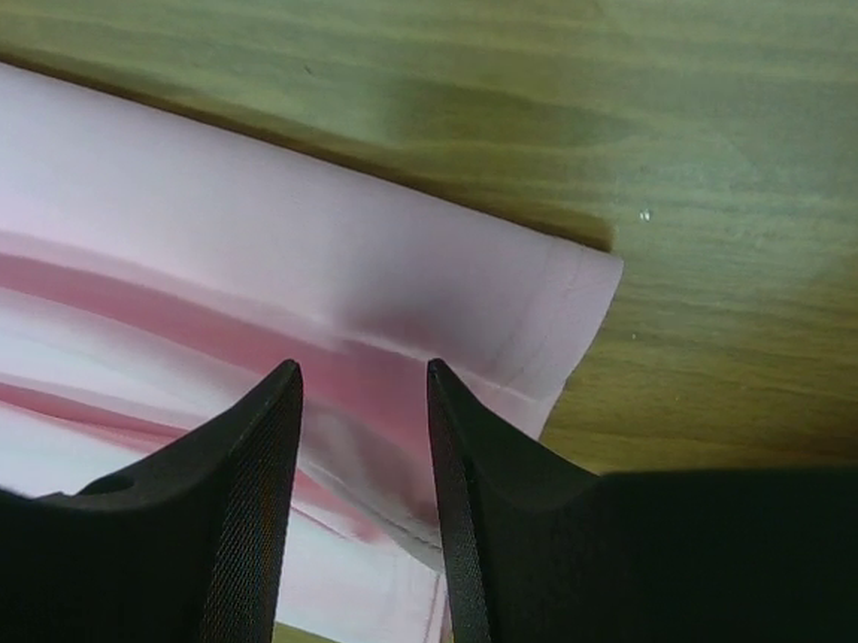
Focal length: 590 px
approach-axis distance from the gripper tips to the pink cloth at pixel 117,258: 3.8 centimetres.
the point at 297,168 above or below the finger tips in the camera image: Above.
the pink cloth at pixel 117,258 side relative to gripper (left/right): Left.
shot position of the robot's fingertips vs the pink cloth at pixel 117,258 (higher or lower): Lower.
